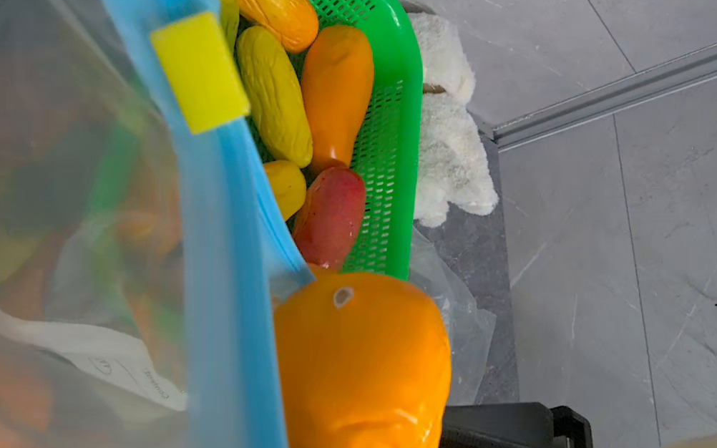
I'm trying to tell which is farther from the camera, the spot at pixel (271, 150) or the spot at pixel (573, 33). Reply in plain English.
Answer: The spot at pixel (573, 33), by depth.
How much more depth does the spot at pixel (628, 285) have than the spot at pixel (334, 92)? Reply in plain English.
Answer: Roughly 0.283 meters.
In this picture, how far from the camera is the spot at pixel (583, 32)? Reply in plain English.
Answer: Maybe 0.682 meters.
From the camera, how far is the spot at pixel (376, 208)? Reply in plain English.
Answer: I'd say 0.481 meters.
